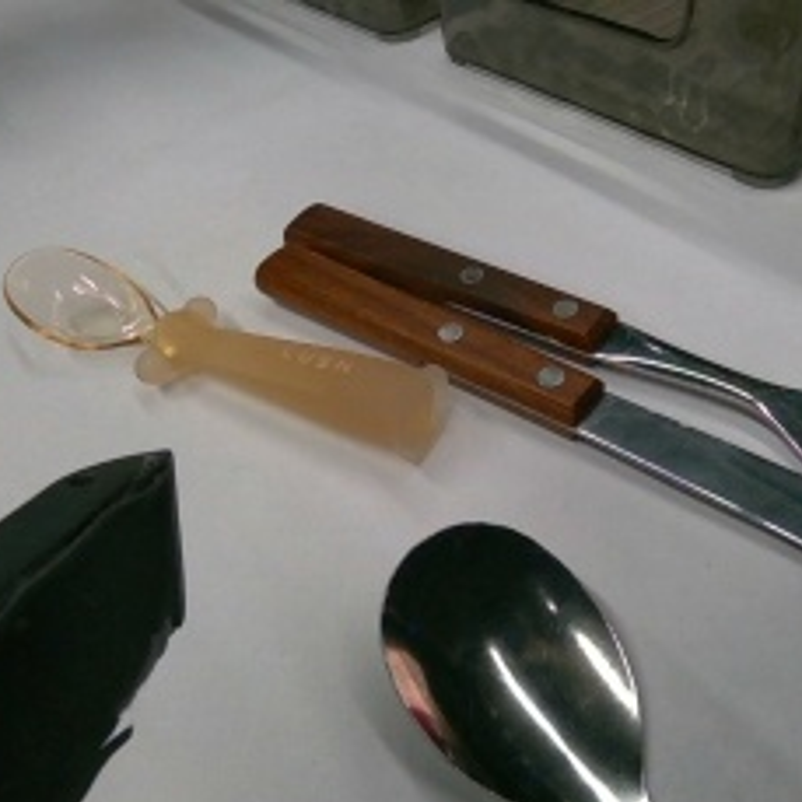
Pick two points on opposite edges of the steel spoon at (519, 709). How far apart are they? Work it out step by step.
Actual size ≈ 3.2 cm
Edges: (450, 756), (617, 645)
Size in pixels = sqrt((617 - 450)^2 + (756 - 645)^2) = 201 px
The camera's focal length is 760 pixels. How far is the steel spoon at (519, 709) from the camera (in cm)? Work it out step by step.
Depth = focal length * actual size / size in pixels = 760 * 3.2 / 201 = 12.1 cm
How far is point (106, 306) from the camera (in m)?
0.209
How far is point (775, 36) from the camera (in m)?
0.185
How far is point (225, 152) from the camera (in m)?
0.263
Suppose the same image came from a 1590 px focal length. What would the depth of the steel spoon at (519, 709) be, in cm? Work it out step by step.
Depth = focal length * actual size / size in pixels = 1590 * 3.2 / 201 = 25.3 cm
